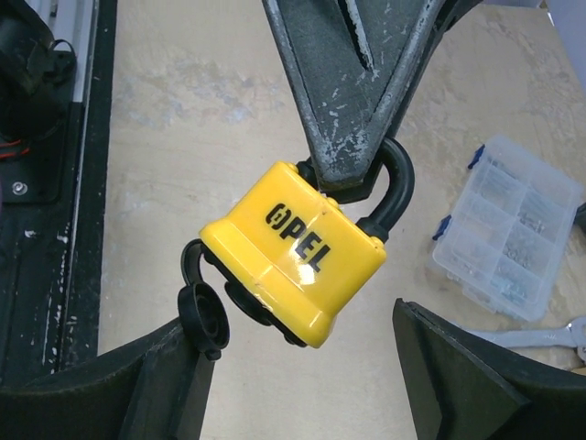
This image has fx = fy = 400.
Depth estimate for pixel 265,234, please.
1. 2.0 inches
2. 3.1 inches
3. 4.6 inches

3

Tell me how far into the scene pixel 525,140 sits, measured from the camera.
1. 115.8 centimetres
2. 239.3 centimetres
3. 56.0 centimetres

3

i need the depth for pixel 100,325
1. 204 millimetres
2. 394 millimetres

2

